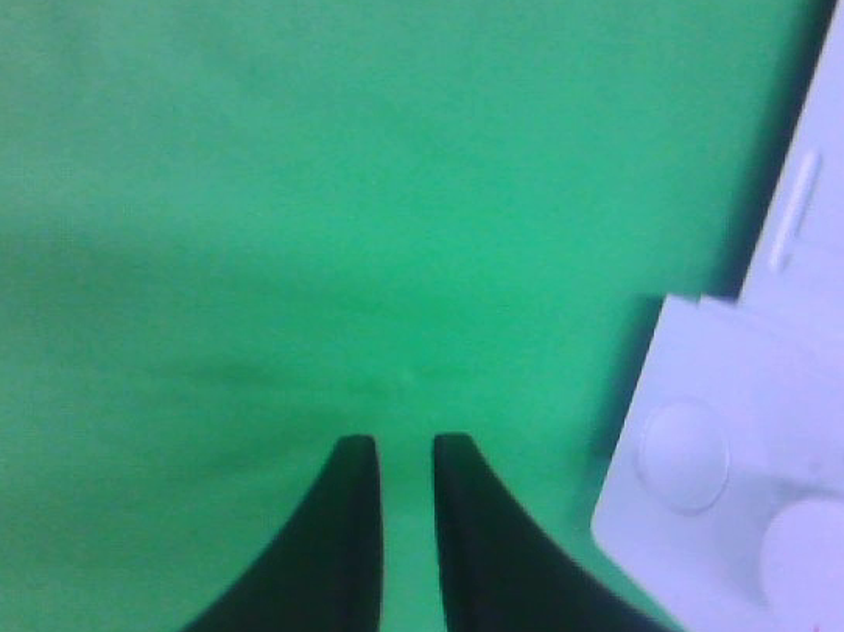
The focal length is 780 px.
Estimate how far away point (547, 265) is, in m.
0.267
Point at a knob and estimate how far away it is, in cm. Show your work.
Location: (685, 458)
Edges: (651, 423), (720, 491)
Apparent span = sqrt((720 - 651)^2 + (491 - 423)^2) = 97 px
Actual span ≈ 3.1 cm
Distance from the camera = focal length * actual span / apparent span = 780 * 3.1 / 97 = 24.9 cm
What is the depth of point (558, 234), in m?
0.265
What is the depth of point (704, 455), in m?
0.245
